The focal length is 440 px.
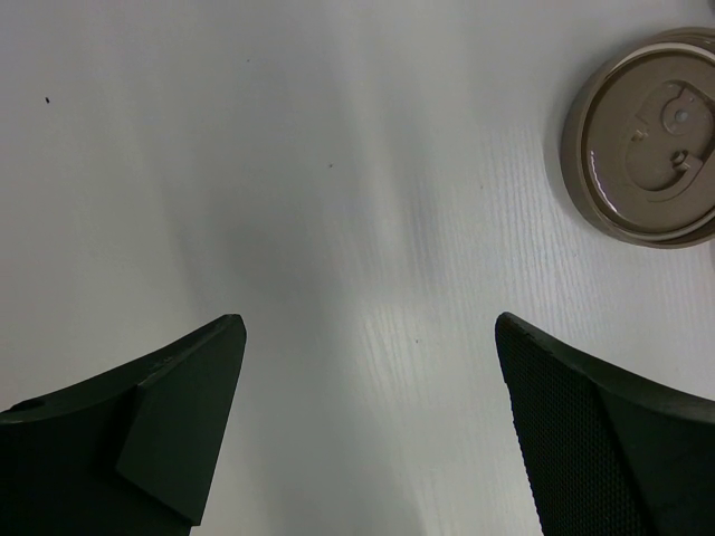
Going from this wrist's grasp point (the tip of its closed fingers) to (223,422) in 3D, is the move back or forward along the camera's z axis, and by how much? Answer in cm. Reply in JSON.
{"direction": "back", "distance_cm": 1.8}

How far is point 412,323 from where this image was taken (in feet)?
0.848

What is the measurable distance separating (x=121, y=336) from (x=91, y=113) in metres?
0.123

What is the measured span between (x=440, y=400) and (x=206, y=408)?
0.596 feet

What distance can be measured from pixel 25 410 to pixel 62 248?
0.673 ft

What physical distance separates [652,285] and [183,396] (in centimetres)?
27.3

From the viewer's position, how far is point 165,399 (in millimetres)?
94

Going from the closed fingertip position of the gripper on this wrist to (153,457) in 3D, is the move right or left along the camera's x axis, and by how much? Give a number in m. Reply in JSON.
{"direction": "left", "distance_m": 0.044}

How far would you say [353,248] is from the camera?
0.249 metres

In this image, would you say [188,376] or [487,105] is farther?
[487,105]

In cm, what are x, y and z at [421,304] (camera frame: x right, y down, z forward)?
(3.4, 2.1, 25.7)

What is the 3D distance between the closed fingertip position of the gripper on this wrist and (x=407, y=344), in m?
0.117

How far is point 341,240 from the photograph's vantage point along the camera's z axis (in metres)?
0.247

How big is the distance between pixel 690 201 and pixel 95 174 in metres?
0.333

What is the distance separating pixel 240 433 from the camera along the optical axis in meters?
0.263

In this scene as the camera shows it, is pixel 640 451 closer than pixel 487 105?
Yes

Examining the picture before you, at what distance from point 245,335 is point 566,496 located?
10.7cm

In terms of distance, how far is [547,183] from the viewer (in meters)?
0.249

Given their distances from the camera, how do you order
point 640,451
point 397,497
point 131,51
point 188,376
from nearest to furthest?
point 640,451 → point 188,376 → point 131,51 → point 397,497

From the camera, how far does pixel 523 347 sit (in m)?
0.122

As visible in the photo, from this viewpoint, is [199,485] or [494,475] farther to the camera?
[494,475]

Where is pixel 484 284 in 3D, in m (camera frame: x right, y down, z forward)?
(0.071, 0.009, 0.257)

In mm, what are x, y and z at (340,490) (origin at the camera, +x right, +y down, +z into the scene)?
(-15, 140, 274)

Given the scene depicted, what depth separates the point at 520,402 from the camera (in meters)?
0.125

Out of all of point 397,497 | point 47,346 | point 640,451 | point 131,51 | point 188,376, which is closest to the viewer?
point 640,451

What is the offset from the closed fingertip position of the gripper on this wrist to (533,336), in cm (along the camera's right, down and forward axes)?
(4.5, -0.1, -3.3)

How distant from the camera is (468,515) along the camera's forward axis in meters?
0.283
